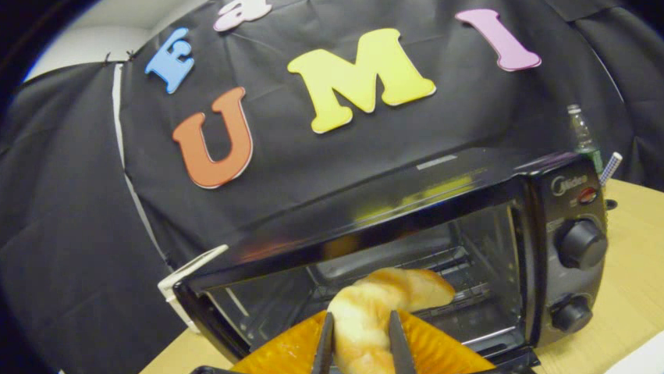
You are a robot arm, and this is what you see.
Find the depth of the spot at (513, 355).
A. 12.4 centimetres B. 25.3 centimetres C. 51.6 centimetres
A
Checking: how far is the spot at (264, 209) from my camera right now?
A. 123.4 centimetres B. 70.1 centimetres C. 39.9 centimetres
B
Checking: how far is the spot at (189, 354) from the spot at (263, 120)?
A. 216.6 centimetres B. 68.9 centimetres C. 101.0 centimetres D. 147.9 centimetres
B
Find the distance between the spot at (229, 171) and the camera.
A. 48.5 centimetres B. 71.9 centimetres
B
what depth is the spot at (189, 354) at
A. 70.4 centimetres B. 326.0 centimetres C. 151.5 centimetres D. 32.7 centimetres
D
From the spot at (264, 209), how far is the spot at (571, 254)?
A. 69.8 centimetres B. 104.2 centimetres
A
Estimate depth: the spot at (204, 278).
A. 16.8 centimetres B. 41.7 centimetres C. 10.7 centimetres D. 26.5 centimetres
A
